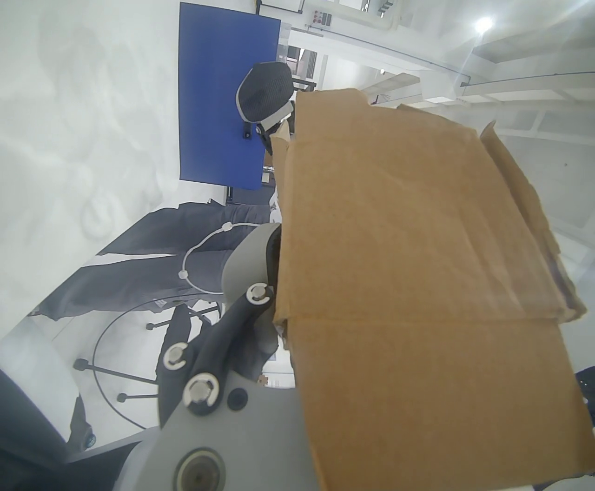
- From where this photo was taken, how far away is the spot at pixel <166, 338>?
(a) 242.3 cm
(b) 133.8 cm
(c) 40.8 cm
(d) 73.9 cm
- (b)
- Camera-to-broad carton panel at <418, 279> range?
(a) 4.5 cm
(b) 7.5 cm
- (b)
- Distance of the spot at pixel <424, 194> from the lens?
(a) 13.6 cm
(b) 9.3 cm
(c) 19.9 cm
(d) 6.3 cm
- (b)
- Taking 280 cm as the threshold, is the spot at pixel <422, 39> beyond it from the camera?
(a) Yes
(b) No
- (a)
